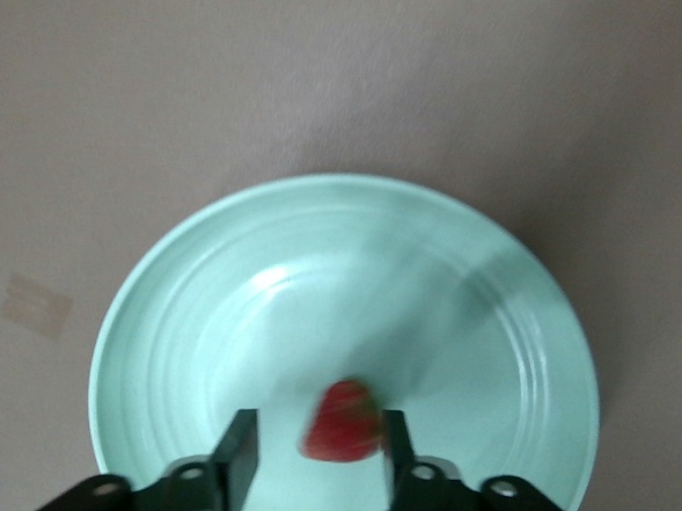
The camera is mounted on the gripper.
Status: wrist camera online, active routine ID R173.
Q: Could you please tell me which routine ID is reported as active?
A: The active routine ID is R173.
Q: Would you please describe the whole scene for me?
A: A pale turquoise plate rests on a plain greyish-brown surface, with a red strawberry on it near the black gripper jaws at the bottom of the view. Soft shadows fall across the plate and the surface, and a small tan patch that looks like tape is on the left.
Q: What's the distance from my viewpoint to the strawberry at [343, 422]? Reply in plain English.
A: Depth: 17.8 cm.
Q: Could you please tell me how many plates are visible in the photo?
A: One plate.
